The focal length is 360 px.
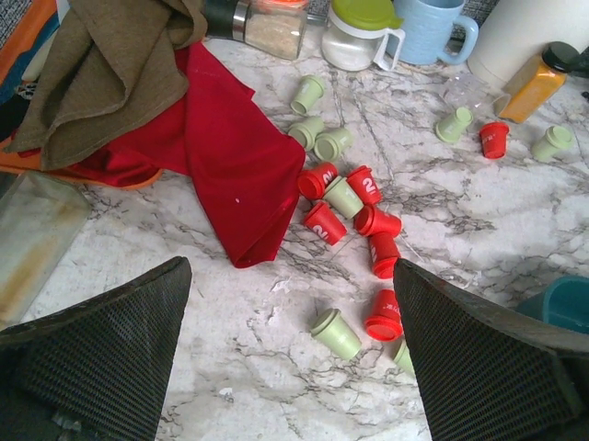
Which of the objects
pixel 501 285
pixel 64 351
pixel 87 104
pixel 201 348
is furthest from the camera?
pixel 501 285

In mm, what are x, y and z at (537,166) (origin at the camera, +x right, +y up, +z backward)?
(339, 77, -498)

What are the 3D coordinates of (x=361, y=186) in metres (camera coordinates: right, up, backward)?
(0.074, 0.040, -0.401)

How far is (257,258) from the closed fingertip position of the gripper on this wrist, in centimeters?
21.8

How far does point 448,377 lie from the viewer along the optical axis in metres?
0.096

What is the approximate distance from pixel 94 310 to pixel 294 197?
319mm

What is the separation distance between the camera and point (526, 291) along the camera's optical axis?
1.335ft

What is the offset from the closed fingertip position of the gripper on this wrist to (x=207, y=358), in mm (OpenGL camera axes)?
(-72, -106, -175)

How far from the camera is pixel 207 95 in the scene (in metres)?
0.412

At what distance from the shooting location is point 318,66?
514mm

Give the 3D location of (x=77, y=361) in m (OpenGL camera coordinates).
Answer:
(-0.045, -0.029, -0.074)

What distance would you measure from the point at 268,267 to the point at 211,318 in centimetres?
7.5

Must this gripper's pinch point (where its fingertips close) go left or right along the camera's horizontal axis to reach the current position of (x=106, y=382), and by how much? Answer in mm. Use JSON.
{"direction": "left", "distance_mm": 39}

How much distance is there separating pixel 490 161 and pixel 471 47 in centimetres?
15.9

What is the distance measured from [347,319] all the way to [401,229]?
127mm

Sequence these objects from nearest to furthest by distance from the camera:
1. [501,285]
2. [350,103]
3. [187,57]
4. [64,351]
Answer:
[64,351]
[501,285]
[187,57]
[350,103]

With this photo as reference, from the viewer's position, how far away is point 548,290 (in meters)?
0.338

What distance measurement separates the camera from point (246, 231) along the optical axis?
0.376 m

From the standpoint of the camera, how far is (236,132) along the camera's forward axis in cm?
39.7

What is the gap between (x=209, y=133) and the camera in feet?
1.289

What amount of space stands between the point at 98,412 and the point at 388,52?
542 mm

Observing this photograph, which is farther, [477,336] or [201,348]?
[201,348]

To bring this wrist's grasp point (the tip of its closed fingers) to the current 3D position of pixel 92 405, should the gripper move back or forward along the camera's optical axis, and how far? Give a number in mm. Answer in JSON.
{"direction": "back", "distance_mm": 70}

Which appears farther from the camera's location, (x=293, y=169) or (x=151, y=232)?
(x=293, y=169)

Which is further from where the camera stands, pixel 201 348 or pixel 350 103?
pixel 350 103

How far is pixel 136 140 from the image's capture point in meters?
0.377

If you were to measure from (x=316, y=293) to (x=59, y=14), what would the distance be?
483 mm
